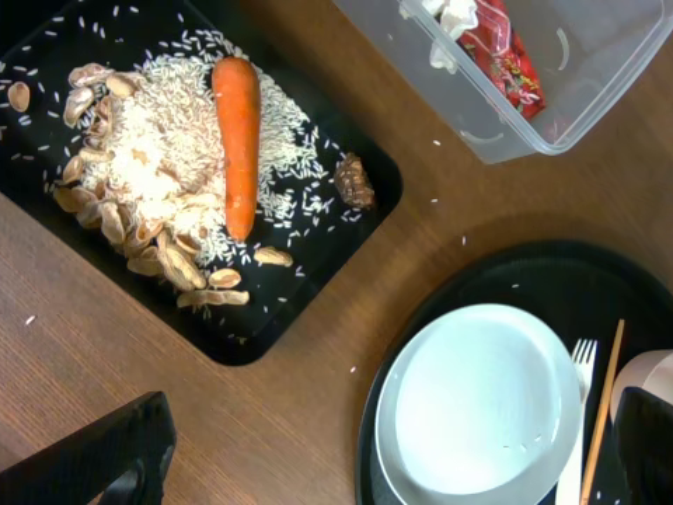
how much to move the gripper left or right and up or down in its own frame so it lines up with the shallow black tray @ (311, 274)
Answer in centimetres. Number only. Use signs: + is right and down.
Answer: -6.7, 9.8
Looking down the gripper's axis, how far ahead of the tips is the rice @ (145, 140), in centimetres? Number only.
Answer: 24.3
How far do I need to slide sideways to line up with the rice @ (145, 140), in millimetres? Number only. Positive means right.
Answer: -175
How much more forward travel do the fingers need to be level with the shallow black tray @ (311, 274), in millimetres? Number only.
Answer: 240
